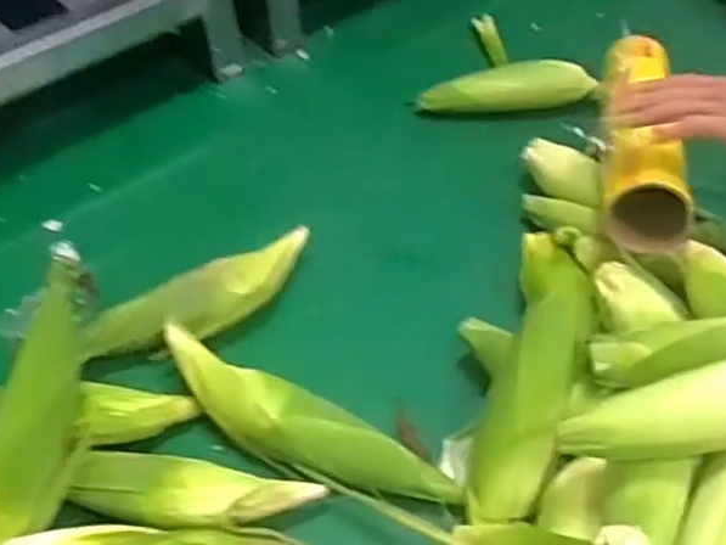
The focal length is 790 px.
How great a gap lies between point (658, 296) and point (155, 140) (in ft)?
2.248

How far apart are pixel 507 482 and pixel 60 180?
27.98 inches

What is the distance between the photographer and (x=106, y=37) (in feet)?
3.500

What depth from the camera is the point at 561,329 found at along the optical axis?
0.728m

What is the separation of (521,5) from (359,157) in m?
0.435

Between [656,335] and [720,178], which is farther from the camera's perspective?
[720,178]

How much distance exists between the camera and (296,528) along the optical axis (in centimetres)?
74.0

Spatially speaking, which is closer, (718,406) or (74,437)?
(718,406)

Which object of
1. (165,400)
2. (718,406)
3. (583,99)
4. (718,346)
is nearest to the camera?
(718,406)

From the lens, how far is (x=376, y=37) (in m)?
1.266

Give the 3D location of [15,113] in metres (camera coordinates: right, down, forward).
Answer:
(-0.498, -0.228, 1.157)

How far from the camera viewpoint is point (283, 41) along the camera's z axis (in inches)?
48.44

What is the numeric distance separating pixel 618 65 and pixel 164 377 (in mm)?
675

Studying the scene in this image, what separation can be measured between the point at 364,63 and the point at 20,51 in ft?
1.578

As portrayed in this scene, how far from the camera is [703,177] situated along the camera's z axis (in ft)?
3.588

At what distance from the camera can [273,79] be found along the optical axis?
1.195 meters

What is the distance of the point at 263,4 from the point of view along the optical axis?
46.41 inches

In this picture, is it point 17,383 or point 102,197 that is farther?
point 102,197

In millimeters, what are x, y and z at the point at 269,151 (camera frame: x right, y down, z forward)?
(-131, -169, 1113)

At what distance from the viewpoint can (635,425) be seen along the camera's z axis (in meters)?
0.613

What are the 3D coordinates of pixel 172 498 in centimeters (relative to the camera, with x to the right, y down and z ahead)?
(-16.7, 19.8, 70.1)

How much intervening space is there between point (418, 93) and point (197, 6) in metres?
0.337

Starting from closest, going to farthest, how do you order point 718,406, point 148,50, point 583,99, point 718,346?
point 718,406 → point 718,346 → point 583,99 → point 148,50
